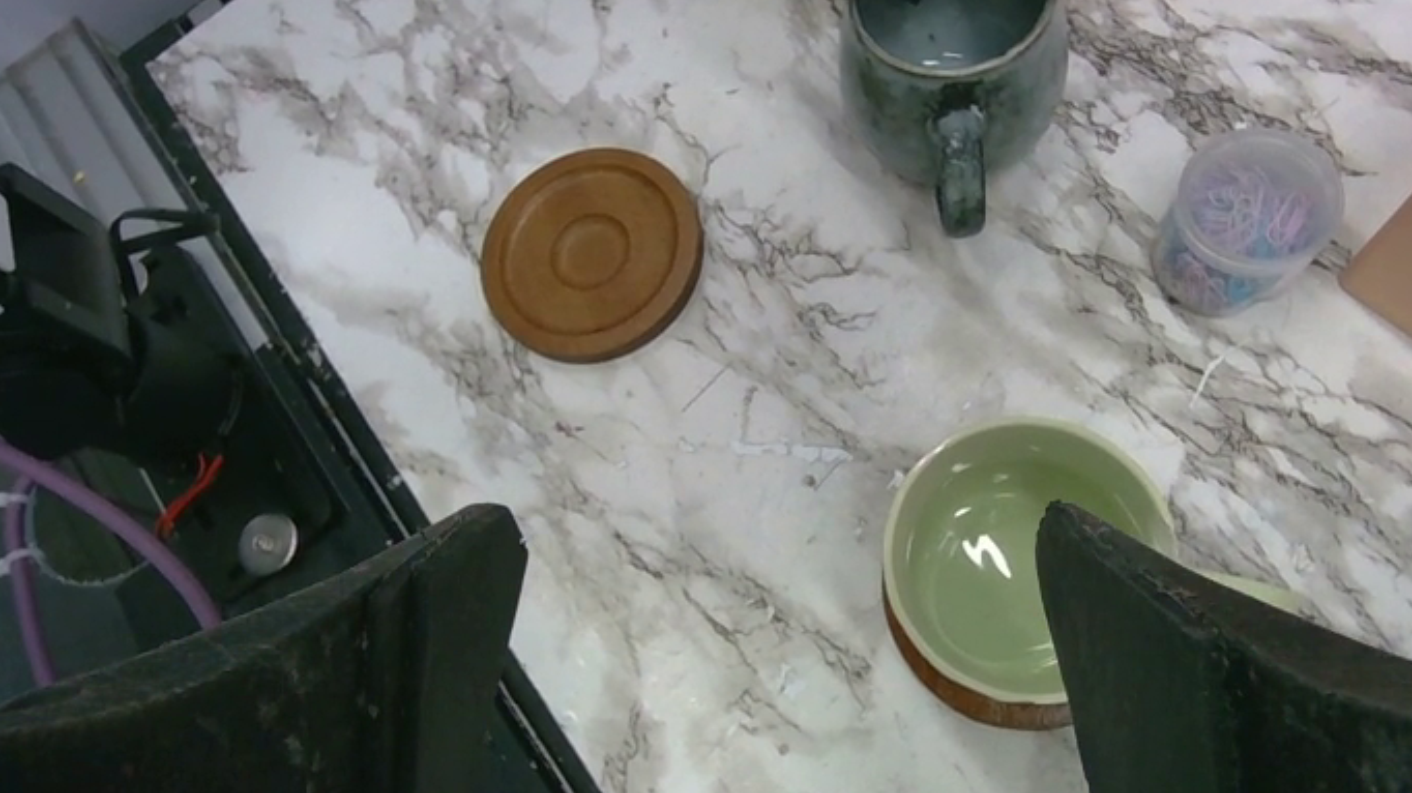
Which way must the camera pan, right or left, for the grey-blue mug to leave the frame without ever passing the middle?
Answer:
Left
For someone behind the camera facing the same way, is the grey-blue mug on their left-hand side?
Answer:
No
